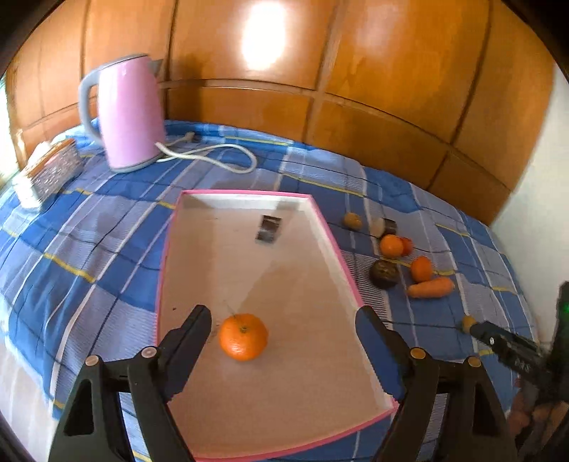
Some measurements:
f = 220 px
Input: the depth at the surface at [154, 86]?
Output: Approximately 10.9 inches
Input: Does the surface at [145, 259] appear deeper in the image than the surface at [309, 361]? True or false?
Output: True
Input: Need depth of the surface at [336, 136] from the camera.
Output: Approximately 18.6 inches
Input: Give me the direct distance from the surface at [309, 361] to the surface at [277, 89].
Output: Approximately 20.5 inches
